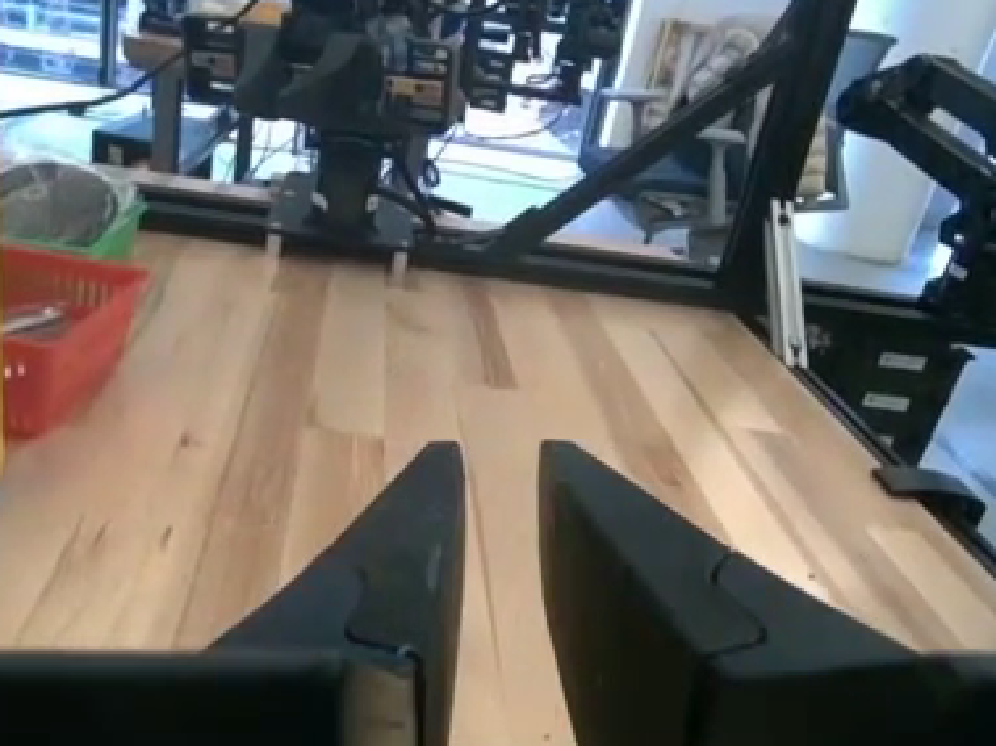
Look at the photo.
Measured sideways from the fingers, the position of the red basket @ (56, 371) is 7.4 in to the left.
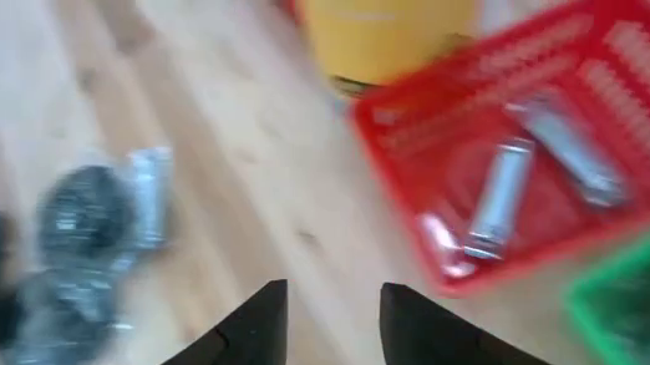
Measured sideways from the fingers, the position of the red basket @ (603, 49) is 6.2 in to the right.
